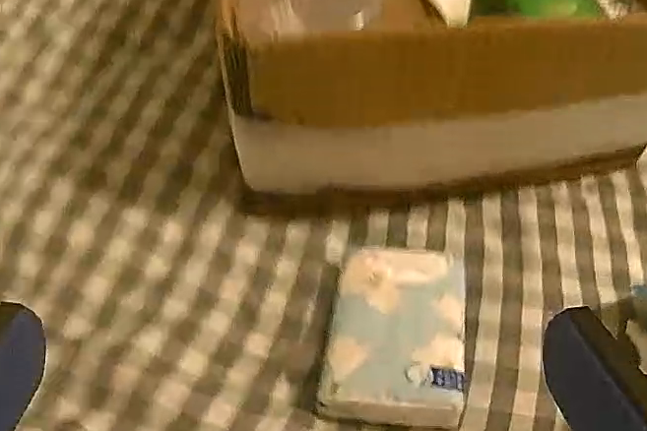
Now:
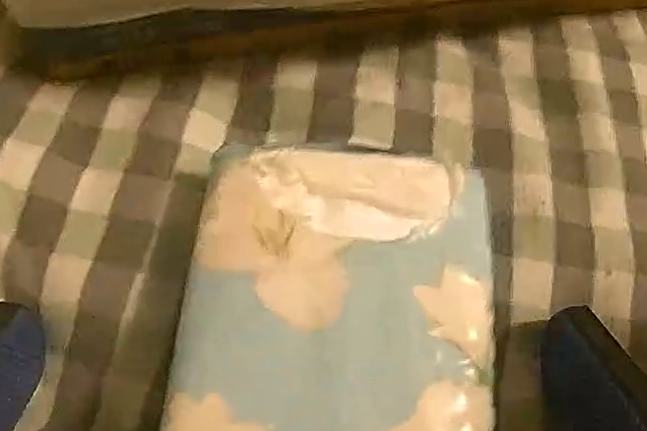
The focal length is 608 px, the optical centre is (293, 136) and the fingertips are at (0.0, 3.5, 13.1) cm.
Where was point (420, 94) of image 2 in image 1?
[439, 228]
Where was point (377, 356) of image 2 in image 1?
[414, 323]
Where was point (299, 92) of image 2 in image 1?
[380, 227]
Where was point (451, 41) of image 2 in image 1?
[456, 202]
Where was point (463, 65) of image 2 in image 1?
[461, 214]
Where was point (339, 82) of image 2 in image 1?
[399, 222]
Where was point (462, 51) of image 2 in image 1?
[461, 207]
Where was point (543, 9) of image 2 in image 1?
[508, 184]
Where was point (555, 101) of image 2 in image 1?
[509, 230]
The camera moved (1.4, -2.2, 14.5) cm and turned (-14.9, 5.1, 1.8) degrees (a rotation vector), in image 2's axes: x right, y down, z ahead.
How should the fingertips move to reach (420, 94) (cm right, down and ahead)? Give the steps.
Match in image 1: (439, 228)
Lens distortion: too large to triangulate
Depth by eye: about 13.7 cm
Right of the camera = (x - centre x) * depth / focal length = (420 - 293) * 13.7 / 608 = 2.9 cm
Down from the camera = (y - centre y) * depth / focal length = (94 - 136) * 13.7 / 608 = -0.9 cm
Offset = (right, down, depth) - fingertips = (2.9, -0.9, 13.7) - (0.0, 3.5, 13.1) = (2.9, -4.4, 0.6) cm
Between the fingers? no
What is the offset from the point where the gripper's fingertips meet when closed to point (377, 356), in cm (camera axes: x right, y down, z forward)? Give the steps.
Match in image 1: (414, 323)
Lens distortion: small
With the camera's turn undone = (414, 323) rotated by (14.9, -5.1, -1.8) degrees = (357, 155)
Shift in y = 155 - 356 = -201 px
Pixels from centre = 155 - 136 = 19 px
Depth = (focal length * move down - pixels from centre * move ahead) / shift = (608 * (-2.2) - 19 * 14.5) / (-201) = (-1337.6 - 275.5) / (-201) = -1613.1 / (-201) = 8.0 cm
Right of the camera: about 1.2 cm
Down from the camera: about 3.1 cm
Offset = (right, down, depth) - fingertips = (1.2, 3.1, 8.0) - (0.0, 3.5, 13.1) = (1.2, -0.4, -5.1) cm
Between the fingers? maybe
